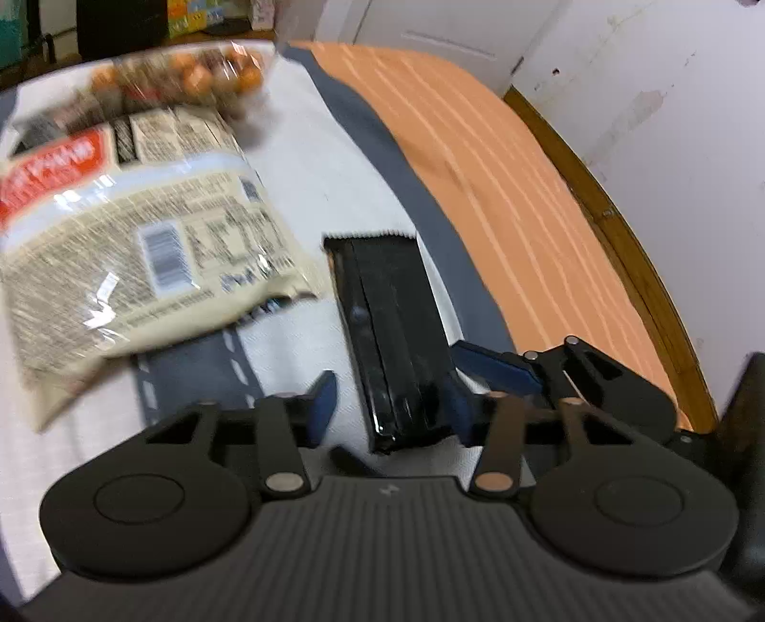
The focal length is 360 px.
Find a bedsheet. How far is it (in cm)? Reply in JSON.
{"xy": [517, 191], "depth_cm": 29.4}
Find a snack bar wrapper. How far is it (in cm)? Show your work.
Location: (392, 335)
Edges: (348, 347), (443, 325)
Span in pixels = √((443 - 348)² + (347 - 325)²) = 98 px
Physical span ≈ 5.1 cm
Distance = focal length · physical span / span in pixels = 360 · 5.1 / 98 = 18.7 cm
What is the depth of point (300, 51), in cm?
32.0
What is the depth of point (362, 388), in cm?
16.3
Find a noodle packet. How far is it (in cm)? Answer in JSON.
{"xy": [143, 249], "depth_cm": 12.6}
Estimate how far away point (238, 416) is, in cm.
8.4
